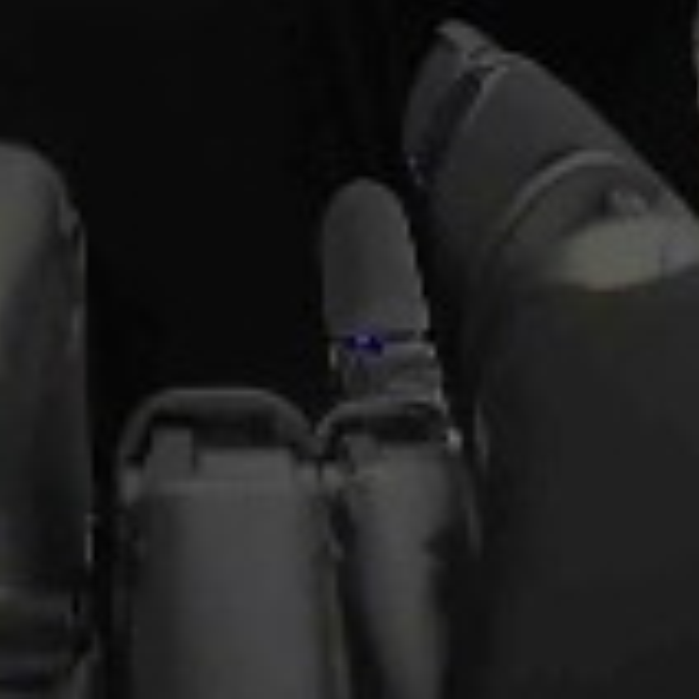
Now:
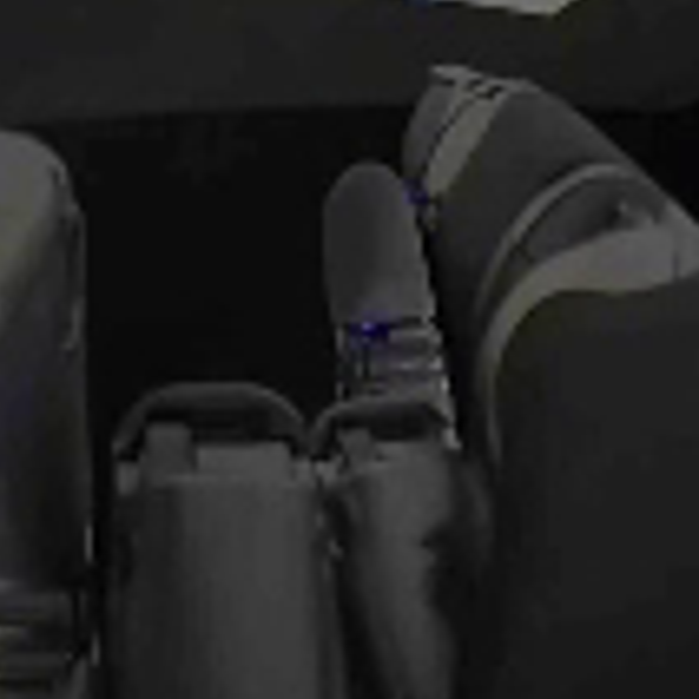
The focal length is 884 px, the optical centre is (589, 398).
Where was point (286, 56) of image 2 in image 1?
out of view
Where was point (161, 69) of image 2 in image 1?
out of view
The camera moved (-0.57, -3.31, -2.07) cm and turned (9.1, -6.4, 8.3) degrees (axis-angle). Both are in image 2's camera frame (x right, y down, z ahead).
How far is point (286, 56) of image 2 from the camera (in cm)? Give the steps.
In image 1: out of view, so can't triangulate
Estimated depth ≈ 39.7 cm
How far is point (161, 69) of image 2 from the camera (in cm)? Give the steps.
In image 1: out of view, so can't triangulate
Estimated depth ≈ 34.7 cm
